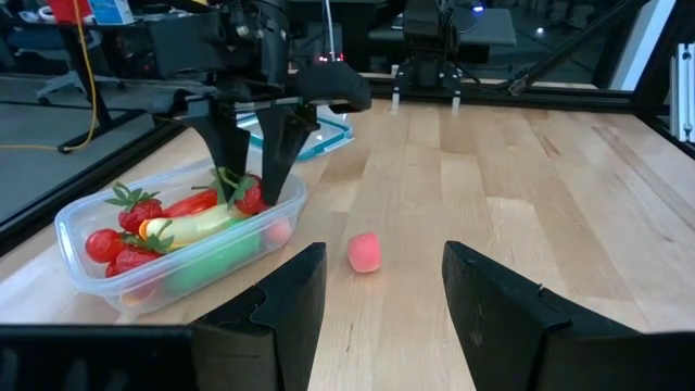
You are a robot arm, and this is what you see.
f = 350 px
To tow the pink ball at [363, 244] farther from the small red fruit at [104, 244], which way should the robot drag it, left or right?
Right.
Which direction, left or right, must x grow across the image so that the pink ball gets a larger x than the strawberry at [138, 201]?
Right.
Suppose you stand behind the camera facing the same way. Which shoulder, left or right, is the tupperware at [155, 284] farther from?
Right.
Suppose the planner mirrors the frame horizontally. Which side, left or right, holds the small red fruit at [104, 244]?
Right.
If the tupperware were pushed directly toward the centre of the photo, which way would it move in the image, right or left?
Right.
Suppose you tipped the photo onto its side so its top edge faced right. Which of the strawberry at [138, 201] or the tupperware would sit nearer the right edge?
The strawberry.
